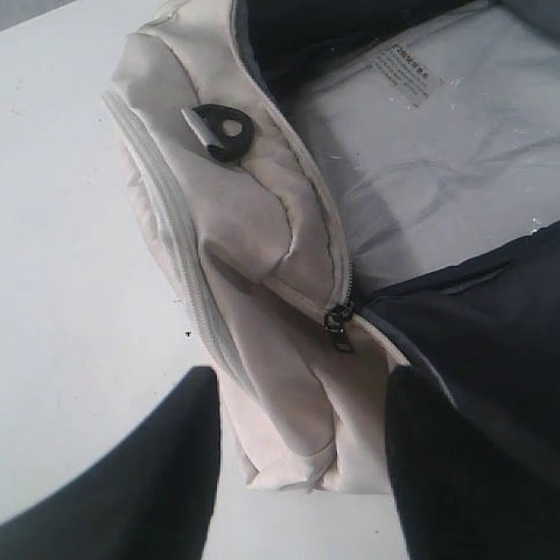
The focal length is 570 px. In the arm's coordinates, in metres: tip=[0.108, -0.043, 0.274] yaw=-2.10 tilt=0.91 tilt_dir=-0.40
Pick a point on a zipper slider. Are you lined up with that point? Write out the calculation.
Zipper slider: pixel (338, 315)
Spot straight below the gripper: (373, 538)
Error right in the picture ≈ -0.003 m
Error up in the picture ≈ 0.084 m
Picture right, in the arm's axes = (cos(yaw), sin(yaw)) = (cos(-2.10), sin(-2.10)) = (-0.505, -0.863)
Picture up, in the arm's axes = (-sin(yaw), cos(yaw)) = (0.863, -0.505)
Move = error right × picture right + error up × picture up = -0.003 × (-0.505, -0.863) + 0.084 × (0.863, -0.505) = (0.074, -0.040) m
Goal = tip + move = (0.108, -0.043) + (0.074, -0.040) = (0.182, -0.083) m
Length of the move = √(0.074² + (-0.040)²) = 0.084 m
Lined up (within 0.02 m)? 0.084 ≥ 0.02, so no
